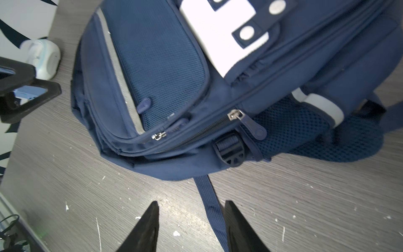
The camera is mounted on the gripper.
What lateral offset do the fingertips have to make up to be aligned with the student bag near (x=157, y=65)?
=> left 44 millimeters
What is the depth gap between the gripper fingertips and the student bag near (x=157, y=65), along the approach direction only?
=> 133 millimeters
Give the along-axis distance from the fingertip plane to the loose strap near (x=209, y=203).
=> 81 millimeters
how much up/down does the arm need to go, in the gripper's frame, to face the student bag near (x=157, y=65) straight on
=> up 72 millimeters
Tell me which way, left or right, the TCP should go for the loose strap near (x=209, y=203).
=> right
